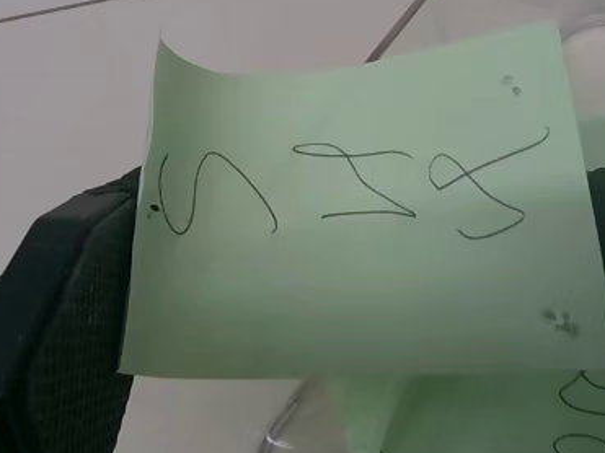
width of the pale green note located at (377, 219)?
Roughly 5.8 cm.
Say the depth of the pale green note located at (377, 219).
Roughly 8.7 cm.
